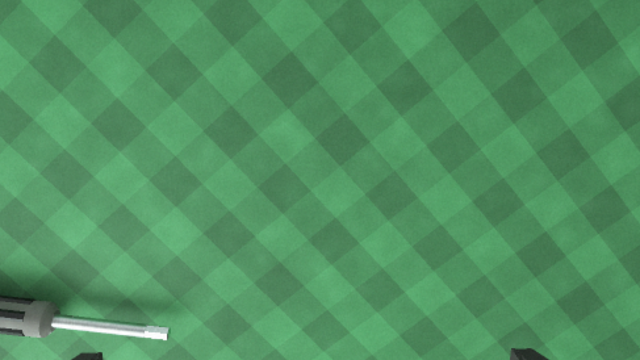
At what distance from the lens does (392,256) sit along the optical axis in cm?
21.5

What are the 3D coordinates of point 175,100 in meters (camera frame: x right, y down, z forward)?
(-0.057, -0.031, 0.192)

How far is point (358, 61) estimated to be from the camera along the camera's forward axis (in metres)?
0.188

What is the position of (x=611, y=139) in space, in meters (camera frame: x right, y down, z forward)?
(0.117, -0.016, 0.199)

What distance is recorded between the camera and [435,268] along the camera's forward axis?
0.217m

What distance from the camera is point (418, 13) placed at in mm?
182

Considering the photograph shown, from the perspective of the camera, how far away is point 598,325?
0.227m

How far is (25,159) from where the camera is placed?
0.199 metres

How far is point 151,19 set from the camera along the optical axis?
0.596ft

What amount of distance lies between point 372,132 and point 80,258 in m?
0.137

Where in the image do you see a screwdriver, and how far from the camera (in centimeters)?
(0, 314), 20.5 centimeters

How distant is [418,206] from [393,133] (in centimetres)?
3.4

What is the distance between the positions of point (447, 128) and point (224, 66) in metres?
0.091

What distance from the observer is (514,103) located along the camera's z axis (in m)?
0.194
